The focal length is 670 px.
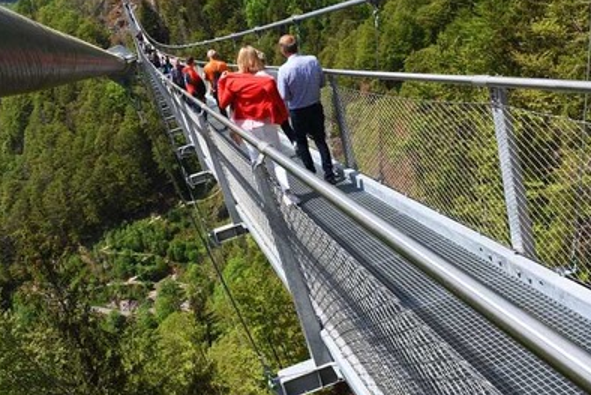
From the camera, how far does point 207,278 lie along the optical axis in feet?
192

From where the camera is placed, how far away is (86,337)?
63.6 ft

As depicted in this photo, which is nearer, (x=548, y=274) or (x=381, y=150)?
(x=548, y=274)

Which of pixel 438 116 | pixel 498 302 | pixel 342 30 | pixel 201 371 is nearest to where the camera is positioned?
pixel 498 302

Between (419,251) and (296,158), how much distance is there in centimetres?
596

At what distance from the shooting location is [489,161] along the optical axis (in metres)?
4.73

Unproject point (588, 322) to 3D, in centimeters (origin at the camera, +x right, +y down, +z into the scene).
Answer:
(145, 61, 341)

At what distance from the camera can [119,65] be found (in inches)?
287

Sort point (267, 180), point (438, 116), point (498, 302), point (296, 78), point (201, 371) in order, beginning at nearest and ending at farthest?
1. point (498, 302)
2. point (267, 180)
3. point (438, 116)
4. point (296, 78)
5. point (201, 371)

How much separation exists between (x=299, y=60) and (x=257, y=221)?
139 cm

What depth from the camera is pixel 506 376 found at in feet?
10.1

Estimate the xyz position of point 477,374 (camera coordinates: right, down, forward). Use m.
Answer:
(0.80, 0.77, 3.03)

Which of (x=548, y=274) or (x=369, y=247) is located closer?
(x=548, y=274)

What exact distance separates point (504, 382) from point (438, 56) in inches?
1348

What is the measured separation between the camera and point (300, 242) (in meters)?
3.57

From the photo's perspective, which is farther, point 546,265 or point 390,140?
point 390,140

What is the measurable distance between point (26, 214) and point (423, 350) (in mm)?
81777

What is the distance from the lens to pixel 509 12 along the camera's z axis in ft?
88.2

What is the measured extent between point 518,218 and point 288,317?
19730 millimetres

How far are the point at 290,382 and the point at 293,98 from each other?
2628mm

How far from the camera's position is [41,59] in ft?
4.69

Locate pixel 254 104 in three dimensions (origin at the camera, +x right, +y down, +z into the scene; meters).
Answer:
(-0.37, -0.83, 5.95)

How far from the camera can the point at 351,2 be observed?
564 cm
